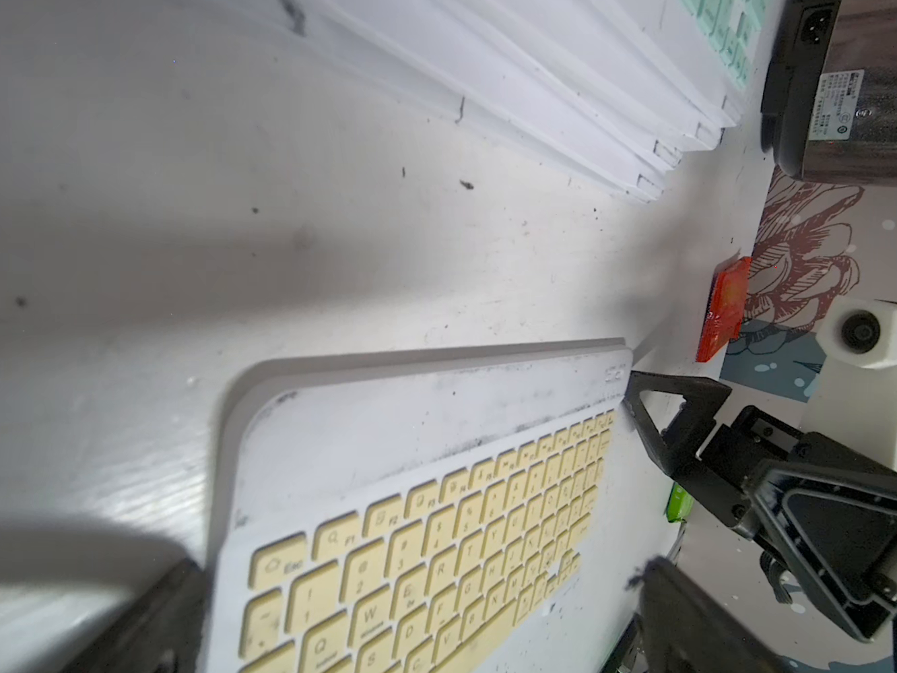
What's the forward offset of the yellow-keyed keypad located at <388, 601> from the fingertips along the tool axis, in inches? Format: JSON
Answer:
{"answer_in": 1.0}
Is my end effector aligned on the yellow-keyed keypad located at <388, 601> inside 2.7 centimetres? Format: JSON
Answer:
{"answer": false}
